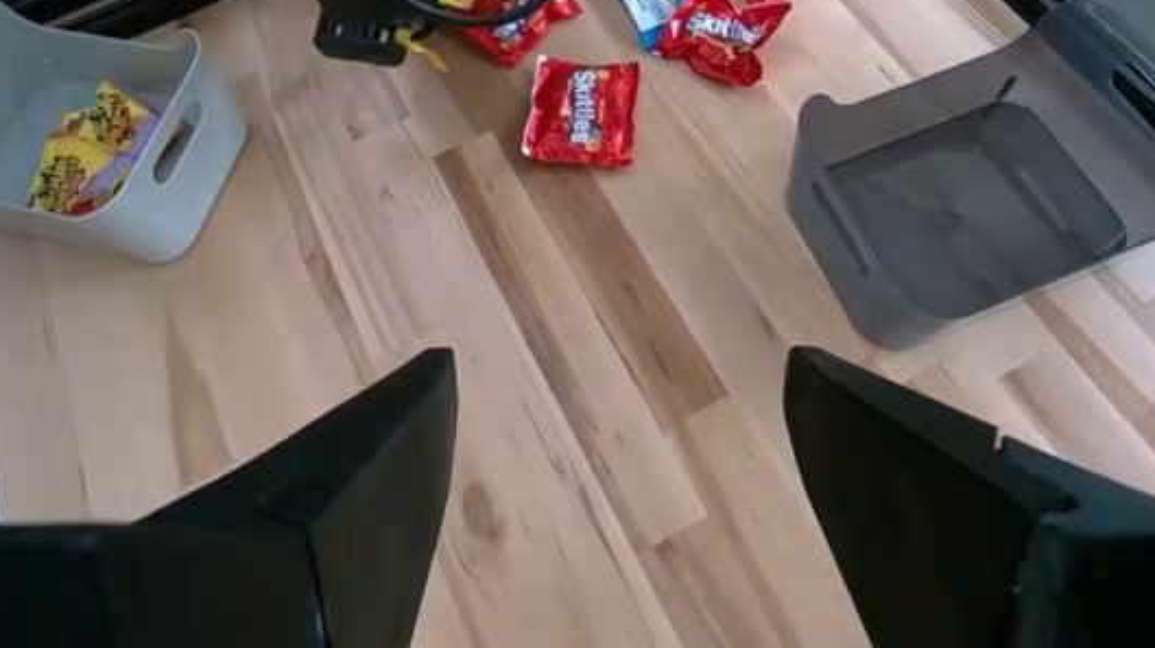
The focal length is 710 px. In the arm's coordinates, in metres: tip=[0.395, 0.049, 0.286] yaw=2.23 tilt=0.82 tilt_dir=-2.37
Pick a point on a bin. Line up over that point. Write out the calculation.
Bin: at (990, 177)
Where the gripper would land: (650, 531)
Error right in the image ≈ 0.221 m
Error up in the image ≈ 0.204 m
Image right, in the arm's axes = (cos(yaw), sin(yaw)) = (cos(2.23), sin(2.23)) = (-0.612, 0.790)
Image up, in the arm's axes = (-sin(yaw), cos(yaw)) = (-0.790, -0.612)
Move = error right * image right + error up * image up = 0.221 * (-0.612, 0.790) + 0.204 * (-0.790, -0.612) = (-0.296, 0.050) m
Goal = tip + move = (0.395, 0.049) + (-0.296, 0.050) = (0.099, 0.099) m
Length of the move = sqrt((-0.296)^2 + 0.050^2) = 0.300 m
Lined up before moving (within 0.02 m)? 0.300 >= 0.02, so no
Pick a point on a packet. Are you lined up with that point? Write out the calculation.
Packet: at (577, 134)
Where the gripper would land: (650, 531)
Error right in the image ≈ -0.035 m
Error up in the image ≈ 0.244 m
Image right, in the arm's axes = (cos(yaw), sin(yaw)) = (cos(2.23), sin(2.23)) = (-0.612, 0.790)
Image up, in the arm's axes = (-sin(yaw), cos(yaw)) = (-0.790, -0.612)
Move = error right * image right + error up * image up = -0.035 * (-0.612, 0.790) + 0.244 * (-0.790, -0.612) = (-0.171, -0.177) m
Goal = tip + move = (0.395, 0.049) + (-0.171, -0.177) = (0.224, -0.128) m
Length of the move = sqrt((-0.171)^2 + (-0.177)^2) = 0.246 m
Lined up (within 0.02 m)? 0.246 >= 0.02, so no
